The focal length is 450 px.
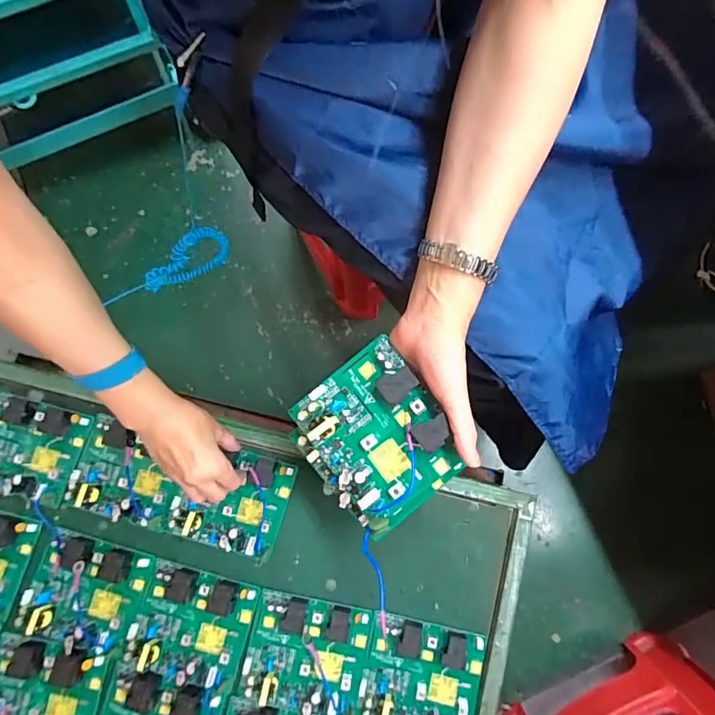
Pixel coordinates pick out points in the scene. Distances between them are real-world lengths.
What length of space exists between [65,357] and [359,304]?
59.0cm

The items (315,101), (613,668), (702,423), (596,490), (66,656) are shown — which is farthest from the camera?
(596,490)

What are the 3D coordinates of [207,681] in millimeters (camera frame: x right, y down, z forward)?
(-164, 360, 502)

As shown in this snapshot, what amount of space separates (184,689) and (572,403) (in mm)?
514

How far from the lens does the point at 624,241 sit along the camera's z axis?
18.91 inches

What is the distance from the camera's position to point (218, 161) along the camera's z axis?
3.424 feet

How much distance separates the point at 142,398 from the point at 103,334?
0.230 feet

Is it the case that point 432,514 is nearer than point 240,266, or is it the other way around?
point 432,514

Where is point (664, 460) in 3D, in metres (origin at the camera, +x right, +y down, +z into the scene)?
(0.654, 0.220, 0.898)

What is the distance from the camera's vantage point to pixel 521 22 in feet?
0.876

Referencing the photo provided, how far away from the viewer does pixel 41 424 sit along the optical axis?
600 mm

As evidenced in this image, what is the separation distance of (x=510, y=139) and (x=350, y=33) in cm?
14.1

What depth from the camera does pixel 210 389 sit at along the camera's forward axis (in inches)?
36.52

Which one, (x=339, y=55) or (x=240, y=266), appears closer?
(x=339, y=55)

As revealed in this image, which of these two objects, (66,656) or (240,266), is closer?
(66,656)

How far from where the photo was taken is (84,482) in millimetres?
567

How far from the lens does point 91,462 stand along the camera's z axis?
1.915 ft

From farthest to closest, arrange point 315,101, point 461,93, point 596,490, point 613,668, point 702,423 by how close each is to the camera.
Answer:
1. point 596,490
2. point 702,423
3. point 613,668
4. point 315,101
5. point 461,93

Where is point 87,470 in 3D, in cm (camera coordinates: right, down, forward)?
(-32.8, 14.0, 57.9)

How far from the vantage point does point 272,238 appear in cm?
99.5

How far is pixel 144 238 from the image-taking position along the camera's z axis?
103.6cm

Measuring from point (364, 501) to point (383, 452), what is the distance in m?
0.045

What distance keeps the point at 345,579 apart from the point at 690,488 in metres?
0.767
